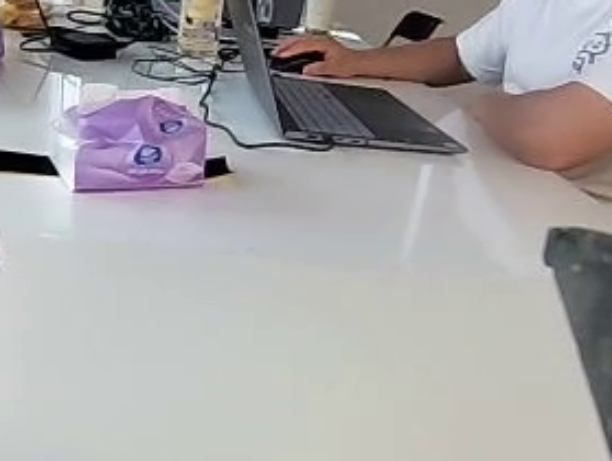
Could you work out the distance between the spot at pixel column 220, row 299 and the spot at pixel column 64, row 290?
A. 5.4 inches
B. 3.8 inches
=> B
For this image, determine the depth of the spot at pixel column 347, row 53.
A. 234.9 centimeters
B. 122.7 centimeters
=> B
